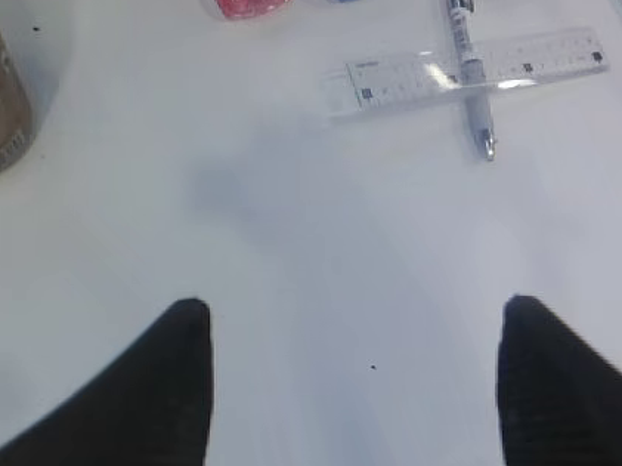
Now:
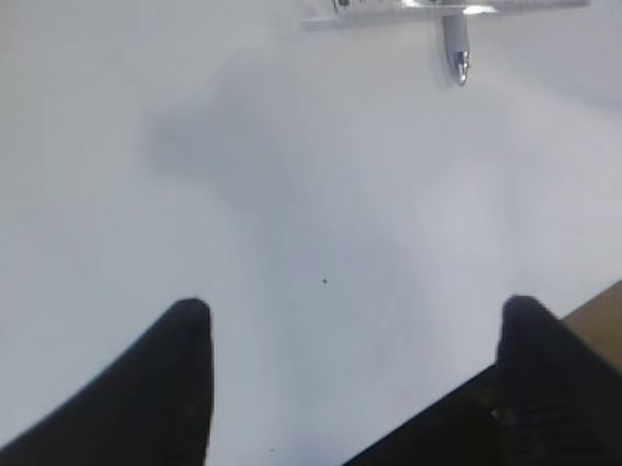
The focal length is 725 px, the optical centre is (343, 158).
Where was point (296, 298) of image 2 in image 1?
[346, 388]
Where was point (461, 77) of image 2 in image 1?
[488, 152]
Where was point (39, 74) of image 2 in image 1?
[89, 193]
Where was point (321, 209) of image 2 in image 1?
[363, 297]
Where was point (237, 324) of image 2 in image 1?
[290, 420]
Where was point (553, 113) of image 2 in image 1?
[584, 180]
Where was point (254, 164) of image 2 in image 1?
[295, 259]
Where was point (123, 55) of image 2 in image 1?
[165, 167]
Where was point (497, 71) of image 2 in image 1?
[523, 145]
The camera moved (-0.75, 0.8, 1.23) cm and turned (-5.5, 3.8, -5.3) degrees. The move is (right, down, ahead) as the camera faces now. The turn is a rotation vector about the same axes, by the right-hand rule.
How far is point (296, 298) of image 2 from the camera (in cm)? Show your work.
In image 1: (346, 388)
Lens distortion: small
Without the rotation = (346, 388) rotated by (5.5, -3.8, 5.3) degrees = (281, 311)
Shift in x = 281 - 296 = -15 px
Pixels from centre = 281 - 343 = -62 px
Depth = (focal length × move right - pixels from centre × move ahead) / shift = (725 × (-0.75) - (-62) × 1.23) / (-15) = (-543.75 - (-76.26)) / (-15) = -467.49 / (-15) = 31.2 cm
